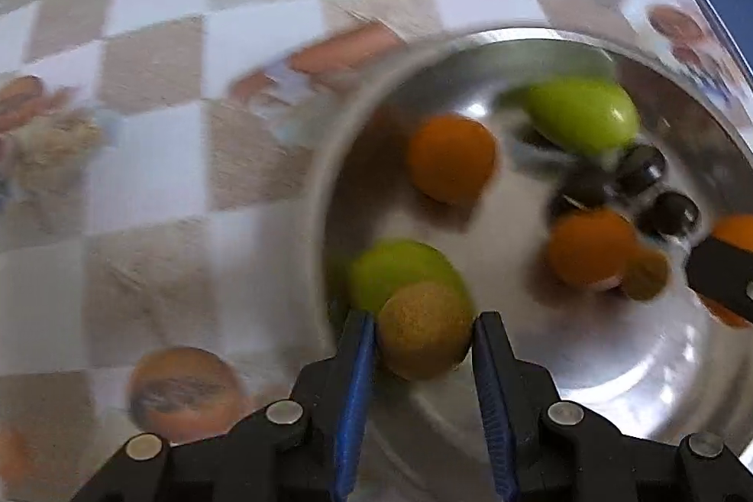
[request] Give me the depth of the orange at pixel <751, 233>. In centimetres, please. Round it. Just the number.
[reply] 13
[request] Now find how far the bowl at pixel <658, 367> is from the small round yellow-orange fruit at pixel <450, 157>. In centimetres, please. Round it. Just the number.
[reply] 14
[request] Hey, how wide's the small round yellow-orange fruit at pixel <450, 157> in centimetres? Round it. Just the number.
[reply] 4
[request] In this picture, how far from the camera is the small yellow-brown fruit at pixel <424, 325> in centimetres? Round it. Just the number.
[reply] 11
